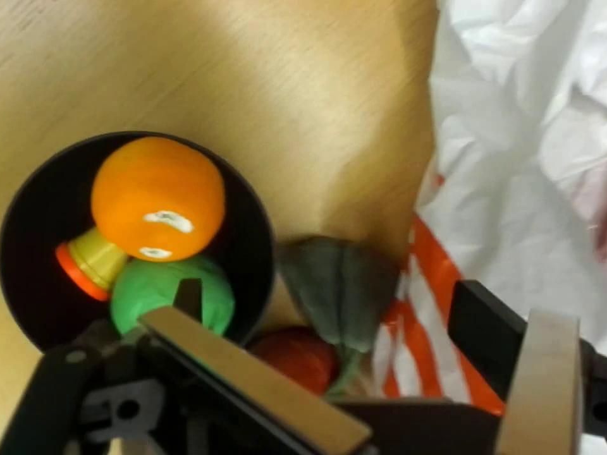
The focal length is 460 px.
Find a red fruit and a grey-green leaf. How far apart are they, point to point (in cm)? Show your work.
Red fruit: at (298, 356), depth: about 33.1 cm
Grey-green leaf: at (339, 285), depth: about 34.6 cm
Gap in the image plane: about 5.9 cm
Depth gap = 34.6 - 33.1 = 1.5 cm
Total distance = sqrt(gap in the image plane^2 + depth gap^2) = sqrt(5.9^2 + 1.5^2) = 6.1 cm
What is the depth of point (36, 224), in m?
0.301
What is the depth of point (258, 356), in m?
0.349
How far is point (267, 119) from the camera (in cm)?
33.7
